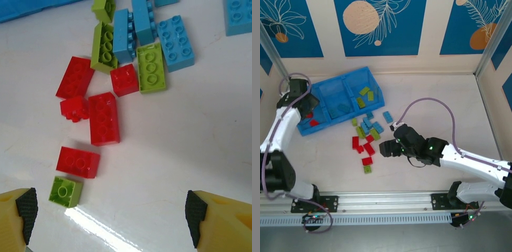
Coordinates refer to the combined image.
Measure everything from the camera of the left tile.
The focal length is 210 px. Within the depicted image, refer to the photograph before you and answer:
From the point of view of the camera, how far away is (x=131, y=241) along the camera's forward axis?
0.23 meters

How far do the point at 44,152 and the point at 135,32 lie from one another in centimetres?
21.2

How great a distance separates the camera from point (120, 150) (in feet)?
0.86

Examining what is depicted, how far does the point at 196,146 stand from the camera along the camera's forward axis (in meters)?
0.24

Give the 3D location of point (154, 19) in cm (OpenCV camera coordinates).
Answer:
(4.0, -15.0, 29.2)

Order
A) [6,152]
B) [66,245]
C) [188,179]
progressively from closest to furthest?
[188,179]
[66,245]
[6,152]

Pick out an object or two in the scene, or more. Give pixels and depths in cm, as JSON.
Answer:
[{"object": "counter", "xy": [215, 136], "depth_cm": 23.5}]

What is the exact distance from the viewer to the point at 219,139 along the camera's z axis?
233mm

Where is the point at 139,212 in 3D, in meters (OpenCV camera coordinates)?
(0.014, 0.099, 0.238)

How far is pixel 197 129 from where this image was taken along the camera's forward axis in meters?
0.24

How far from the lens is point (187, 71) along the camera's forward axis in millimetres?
262

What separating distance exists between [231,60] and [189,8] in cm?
9.5

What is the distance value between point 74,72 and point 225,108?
7.78 inches

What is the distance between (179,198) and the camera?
23.0 cm

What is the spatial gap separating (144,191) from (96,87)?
15.5 centimetres

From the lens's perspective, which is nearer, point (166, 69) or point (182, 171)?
point (182, 171)

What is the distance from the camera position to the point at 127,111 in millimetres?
271

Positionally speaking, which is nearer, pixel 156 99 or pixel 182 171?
pixel 182 171
